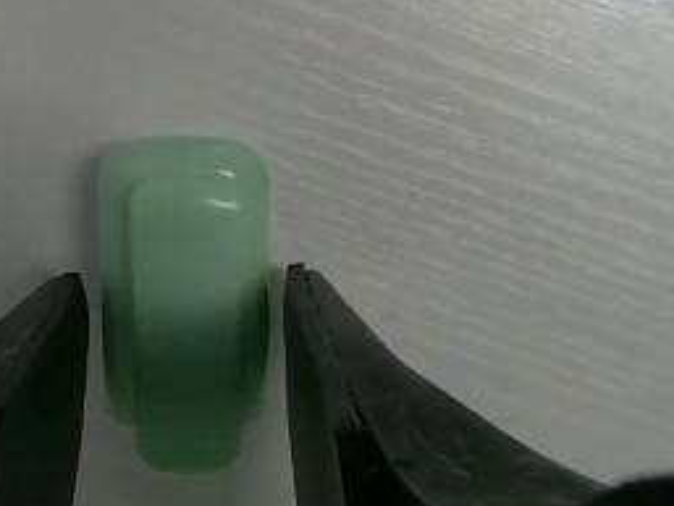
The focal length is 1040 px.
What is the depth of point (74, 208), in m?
0.155
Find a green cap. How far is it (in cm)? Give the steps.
Location: (190, 263)
Edges: (178, 137), (178, 470)
Span in the image = 470 - 137 = 333 px
Real span: about 4.9 cm
Depth = focal length * real span / span in the image = 1040 * 4.9 / 333 = 15.3 cm
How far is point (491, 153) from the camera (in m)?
0.156
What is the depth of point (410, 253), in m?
0.157
